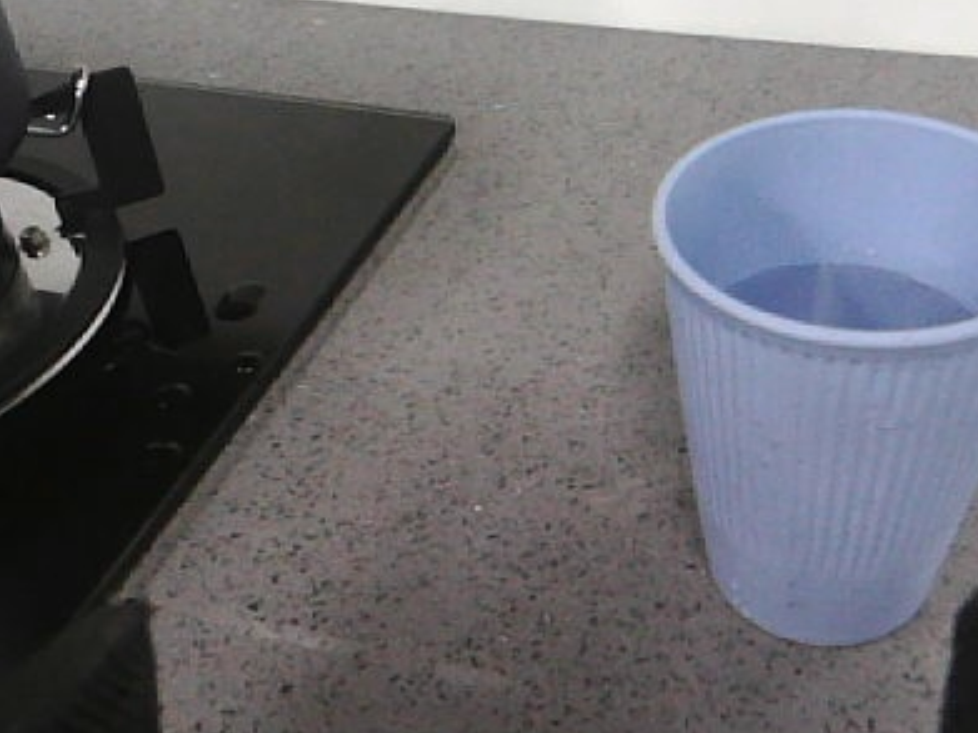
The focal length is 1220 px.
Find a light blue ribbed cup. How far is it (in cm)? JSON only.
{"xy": [849, 389], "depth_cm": 22.3}
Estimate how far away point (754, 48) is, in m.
0.53
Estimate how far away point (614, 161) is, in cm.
46.8
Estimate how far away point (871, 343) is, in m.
0.21
